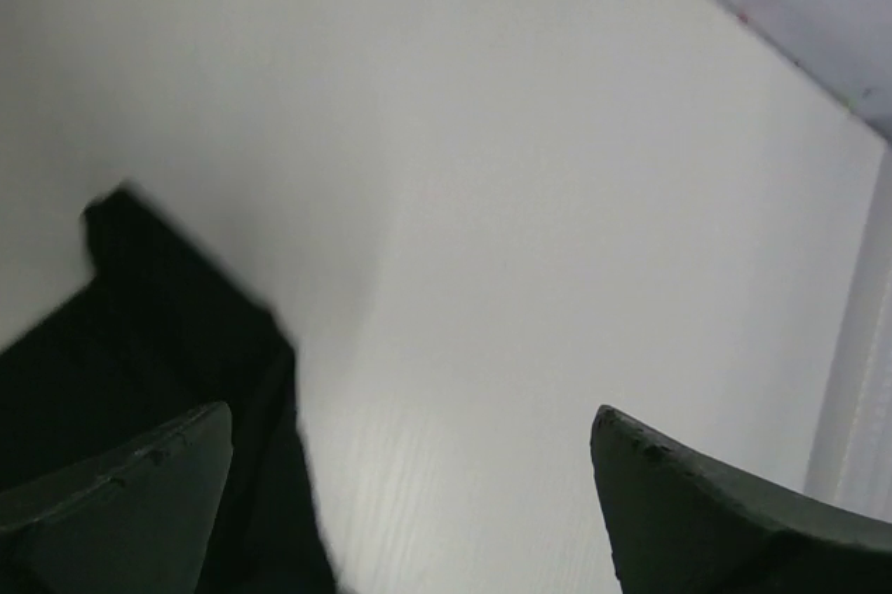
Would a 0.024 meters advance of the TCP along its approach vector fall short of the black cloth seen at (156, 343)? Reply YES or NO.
YES

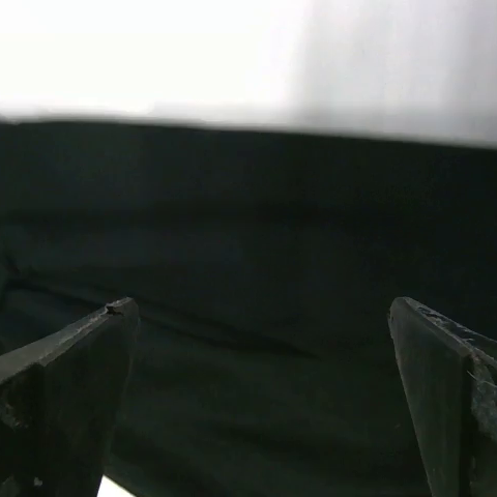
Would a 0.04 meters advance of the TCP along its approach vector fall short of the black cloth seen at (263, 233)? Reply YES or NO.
YES

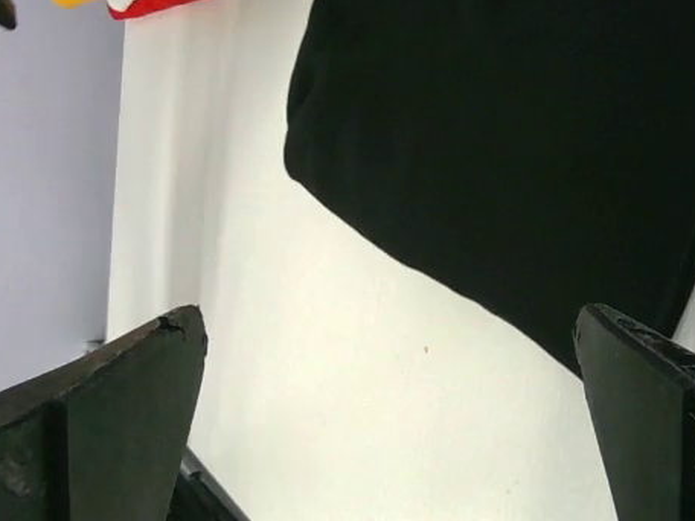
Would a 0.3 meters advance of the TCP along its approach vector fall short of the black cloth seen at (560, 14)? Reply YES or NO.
NO

